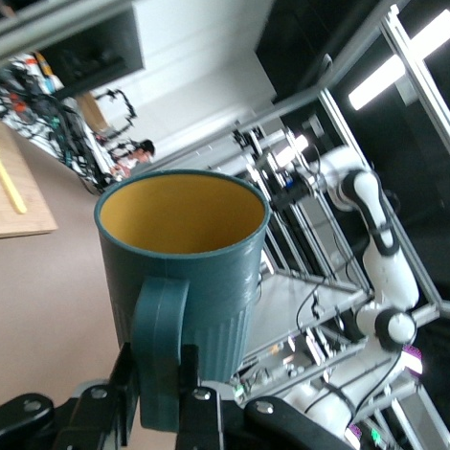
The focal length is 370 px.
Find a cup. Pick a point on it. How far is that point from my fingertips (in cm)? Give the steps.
Where the fingertips would meet: at (158, 364), depth: about 16.4 cm
Cup: at (182, 232), depth: about 22.7 cm
Ahead = object depth - fingertip depth = 22.7 - 16.4 = 6.3 cm
Right of the fingertips: about 1.1 cm
Down from the fingertips: about -5.8 cm
Straight-line distance = sqrt(ahead^2 + right^2 + down^2) = sqrt(6.3^2 + 1.1^2 + (-5.8)^2) = 8.6 cm
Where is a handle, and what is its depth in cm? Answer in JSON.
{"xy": [161, 303], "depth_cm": 13.8}
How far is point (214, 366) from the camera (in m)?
0.180
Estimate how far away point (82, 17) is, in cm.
56.2
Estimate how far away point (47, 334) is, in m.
0.530
